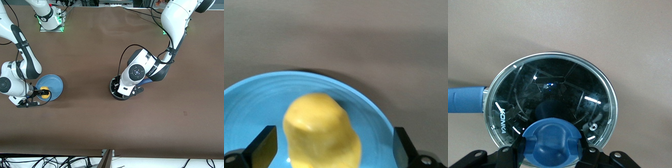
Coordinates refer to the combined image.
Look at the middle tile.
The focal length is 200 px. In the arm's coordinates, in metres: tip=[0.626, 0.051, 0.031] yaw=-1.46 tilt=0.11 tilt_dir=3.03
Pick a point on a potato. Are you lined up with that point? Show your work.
Potato: pixel (321, 135)
Where the gripper would land: (336, 131)
Offset right in the picture ≈ -0.010 m
Offset up in the picture ≈ 0.006 m (measured in the arm's xy plane; from this camera angle, the point appears below the landing spot)
Picture right, in the arm's axes = (cos(yaw), sin(yaw)) = (cos(-1.46), sin(-1.46)) = (0.111, -0.994)
Picture up, in the arm's axes = (-sin(yaw), cos(yaw)) = (0.994, 0.111)
Move = offset right × picture right + offset up × picture up = -0.010 × (0.111, -0.994) + 0.006 × (0.994, 0.111) = (0.005, 0.011) m
New position = tip + move = (0.626, 0.051) + (0.005, 0.011) = (0.631, 0.062) m
Length of the move = √(0.005² + 0.011²) = 0.012 m
Lined up (within 0.02 m)? 0.012 < 0.02, so yes
